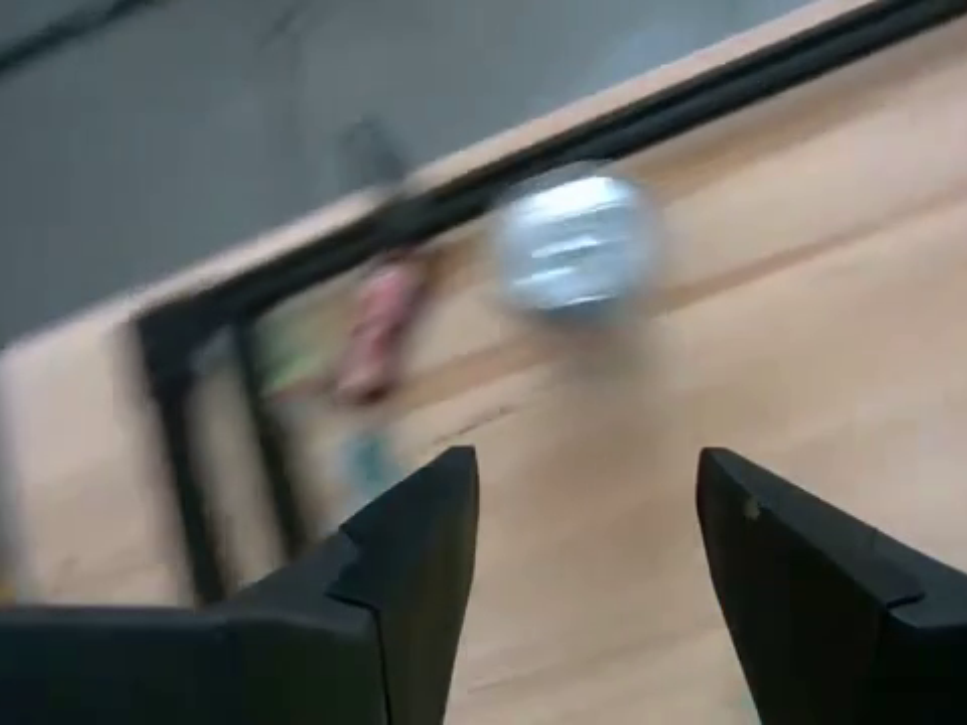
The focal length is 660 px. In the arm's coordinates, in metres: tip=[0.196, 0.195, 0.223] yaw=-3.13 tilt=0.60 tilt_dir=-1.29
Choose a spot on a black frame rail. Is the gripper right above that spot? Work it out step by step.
Black frame rail: at (184, 321)
Going straight down, the gripper lands at: (639, 505)
Error right in the image ≈ -0.260 m
Error up in the image ≈ 0.106 m
Image right, in the arm's axes = (cos(yaw), sin(yaw)) = (cos(-3.13), sin(-3.13)) = (-1.000, -0.012)
Image up, in the arm's axes = (-sin(yaw), cos(yaw)) = (0.012, -1.000)
Move = error right × image right + error up × image up = -0.260 × (-1.000, -0.012) + 0.106 × (0.012, -1.000) = (0.261, -0.103) m
Target = tip + move = (0.196, 0.195) + (0.261, -0.103) = (0.457, 0.092) m
Length of the move = √(0.261² + (-0.103)²) = 0.281 m
Lined up (within 0.02 m)? 0.281 ≥ 0.02, so no
